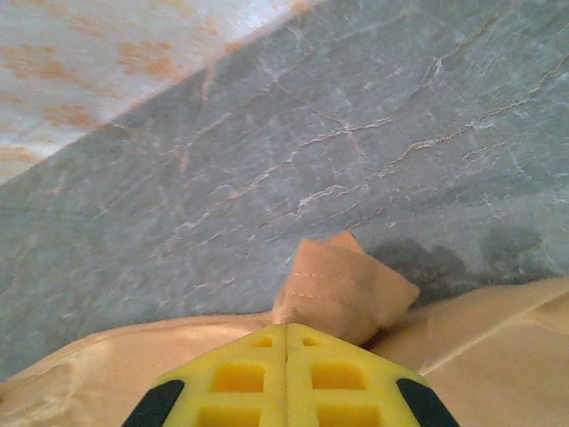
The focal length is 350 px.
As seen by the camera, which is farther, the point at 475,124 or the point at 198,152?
the point at 198,152

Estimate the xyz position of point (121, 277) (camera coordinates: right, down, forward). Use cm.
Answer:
(-17.6, 7.0, 36.4)

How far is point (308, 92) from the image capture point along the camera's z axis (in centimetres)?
26.3

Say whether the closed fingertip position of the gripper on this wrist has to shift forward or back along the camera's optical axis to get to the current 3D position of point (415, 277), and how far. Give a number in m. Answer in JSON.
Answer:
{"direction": "forward", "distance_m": 0.117}

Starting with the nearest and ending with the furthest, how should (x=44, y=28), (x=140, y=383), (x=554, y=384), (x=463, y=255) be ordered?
(x=554, y=384) → (x=463, y=255) → (x=44, y=28) → (x=140, y=383)

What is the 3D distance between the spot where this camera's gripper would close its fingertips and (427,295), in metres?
0.141

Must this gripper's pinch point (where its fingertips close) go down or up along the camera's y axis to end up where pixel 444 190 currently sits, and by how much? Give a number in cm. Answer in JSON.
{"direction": "up", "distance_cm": 4.7}

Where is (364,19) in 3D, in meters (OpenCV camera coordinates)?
(0.054, -0.136, 0.245)

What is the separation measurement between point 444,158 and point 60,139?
44.9 centimetres

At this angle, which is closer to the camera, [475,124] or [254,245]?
[475,124]

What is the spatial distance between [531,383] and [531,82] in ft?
0.513

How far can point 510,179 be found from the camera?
0.190 m

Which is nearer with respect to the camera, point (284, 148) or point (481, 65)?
point (481, 65)

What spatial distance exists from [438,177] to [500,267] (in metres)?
0.061

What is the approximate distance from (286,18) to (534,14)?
6.76 inches

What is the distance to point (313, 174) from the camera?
25.5 cm

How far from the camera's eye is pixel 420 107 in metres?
0.219

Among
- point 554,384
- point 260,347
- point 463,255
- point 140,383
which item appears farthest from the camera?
point 140,383

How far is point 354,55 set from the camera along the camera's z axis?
0.809 feet

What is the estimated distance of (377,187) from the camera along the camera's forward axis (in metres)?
0.229

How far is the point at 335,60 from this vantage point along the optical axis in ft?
0.834

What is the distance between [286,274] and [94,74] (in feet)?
0.864

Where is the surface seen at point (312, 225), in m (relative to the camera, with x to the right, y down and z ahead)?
(0.018, 0.011, 0.251)

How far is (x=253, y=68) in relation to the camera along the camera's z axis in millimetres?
295

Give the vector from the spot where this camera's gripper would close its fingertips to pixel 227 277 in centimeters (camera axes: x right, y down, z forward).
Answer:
(-5.1, 2.1, 19.5)

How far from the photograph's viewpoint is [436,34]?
218mm

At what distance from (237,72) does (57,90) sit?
7.45 inches
